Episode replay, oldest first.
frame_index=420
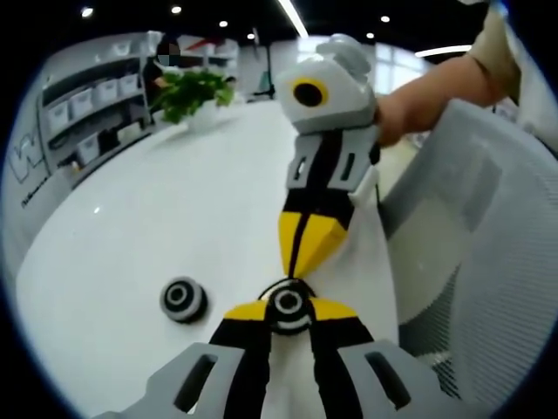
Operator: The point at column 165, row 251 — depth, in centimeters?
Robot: It's roughly 18.8 centimeters from the lens.
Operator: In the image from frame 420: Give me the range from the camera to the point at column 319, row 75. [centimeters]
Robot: Maybe 10.2 centimeters.
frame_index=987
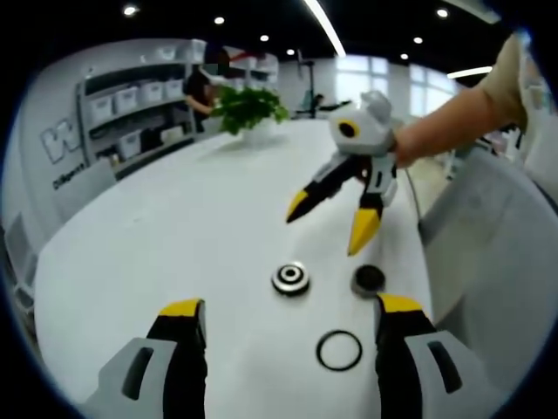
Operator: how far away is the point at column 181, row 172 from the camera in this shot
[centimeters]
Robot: Roughly 60.7 centimeters.
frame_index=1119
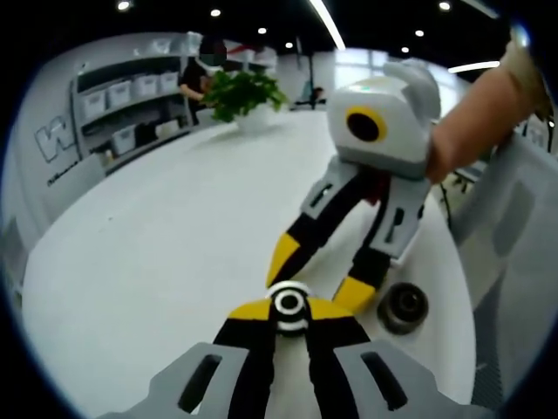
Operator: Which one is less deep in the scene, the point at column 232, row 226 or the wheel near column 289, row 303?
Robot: That would be the wheel near column 289, row 303.
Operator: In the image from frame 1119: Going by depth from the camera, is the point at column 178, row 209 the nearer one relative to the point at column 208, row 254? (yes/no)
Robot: No.
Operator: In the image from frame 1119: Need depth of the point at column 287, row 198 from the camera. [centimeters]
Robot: The point at column 287, row 198 sits about 27.5 centimeters away.
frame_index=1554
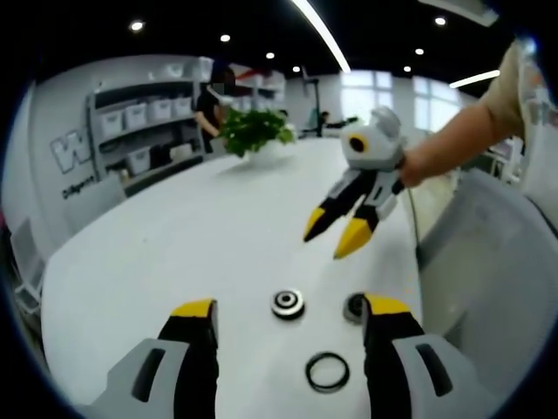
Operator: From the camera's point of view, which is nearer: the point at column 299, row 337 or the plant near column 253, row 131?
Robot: I'd say the point at column 299, row 337.
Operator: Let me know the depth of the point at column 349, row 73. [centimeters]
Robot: 373.1 centimeters.
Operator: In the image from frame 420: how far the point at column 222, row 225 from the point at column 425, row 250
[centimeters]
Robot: About 24.7 centimeters.
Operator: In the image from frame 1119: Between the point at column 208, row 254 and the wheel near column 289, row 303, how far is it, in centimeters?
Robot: I get 11.2 centimeters.
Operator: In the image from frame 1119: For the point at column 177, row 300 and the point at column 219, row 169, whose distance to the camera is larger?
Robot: The point at column 219, row 169 is deeper.
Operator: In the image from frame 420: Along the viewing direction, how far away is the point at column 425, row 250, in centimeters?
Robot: That's 16.6 centimeters.
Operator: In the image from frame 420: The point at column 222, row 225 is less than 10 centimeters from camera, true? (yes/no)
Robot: No.
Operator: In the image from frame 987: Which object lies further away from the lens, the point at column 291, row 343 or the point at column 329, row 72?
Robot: The point at column 329, row 72, I'd say.
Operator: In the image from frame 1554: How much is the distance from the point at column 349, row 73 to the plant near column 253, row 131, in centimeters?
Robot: Approximately 490.6 centimeters.
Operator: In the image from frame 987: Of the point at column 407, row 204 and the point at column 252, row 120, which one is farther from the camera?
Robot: The point at column 252, row 120, it's more distant.
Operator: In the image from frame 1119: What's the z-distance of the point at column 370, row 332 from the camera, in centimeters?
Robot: The depth is 11.2 centimeters.
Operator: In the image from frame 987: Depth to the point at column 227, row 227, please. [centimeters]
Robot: Around 31.5 centimeters.
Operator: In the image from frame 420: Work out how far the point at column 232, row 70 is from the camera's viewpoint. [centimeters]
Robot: Somewhere near 323.5 centimeters.
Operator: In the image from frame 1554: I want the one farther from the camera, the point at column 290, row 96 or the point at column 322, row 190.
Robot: the point at column 290, row 96
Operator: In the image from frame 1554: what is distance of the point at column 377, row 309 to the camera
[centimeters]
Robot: It's about 8.8 centimeters away.
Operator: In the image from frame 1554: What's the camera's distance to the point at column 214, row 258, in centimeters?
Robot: Around 31.9 centimeters.
